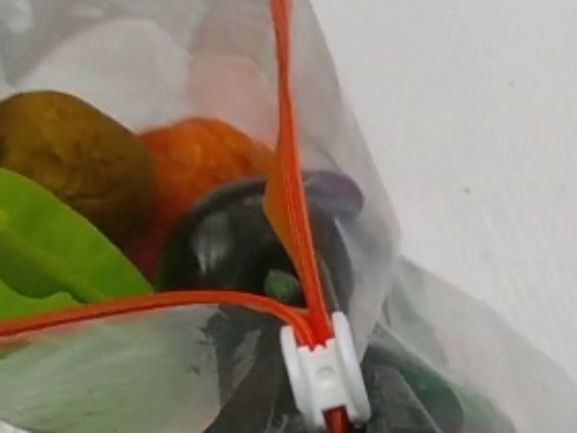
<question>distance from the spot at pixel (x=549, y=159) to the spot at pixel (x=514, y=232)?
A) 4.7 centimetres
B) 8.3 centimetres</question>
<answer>A) 4.7 centimetres</answer>
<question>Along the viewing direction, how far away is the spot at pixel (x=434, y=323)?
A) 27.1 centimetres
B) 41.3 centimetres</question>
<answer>B) 41.3 centimetres</answer>
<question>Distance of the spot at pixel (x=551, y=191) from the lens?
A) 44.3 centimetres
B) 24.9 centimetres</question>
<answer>A) 44.3 centimetres</answer>
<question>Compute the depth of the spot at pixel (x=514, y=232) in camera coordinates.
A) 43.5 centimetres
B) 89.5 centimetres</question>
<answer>A) 43.5 centimetres</answer>
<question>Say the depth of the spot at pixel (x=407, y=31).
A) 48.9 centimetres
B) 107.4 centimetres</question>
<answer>A) 48.9 centimetres</answer>
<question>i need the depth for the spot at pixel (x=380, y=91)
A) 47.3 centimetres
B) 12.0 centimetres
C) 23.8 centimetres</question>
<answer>A) 47.3 centimetres</answer>
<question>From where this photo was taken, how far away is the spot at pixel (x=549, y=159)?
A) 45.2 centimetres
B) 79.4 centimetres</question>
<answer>A) 45.2 centimetres</answer>
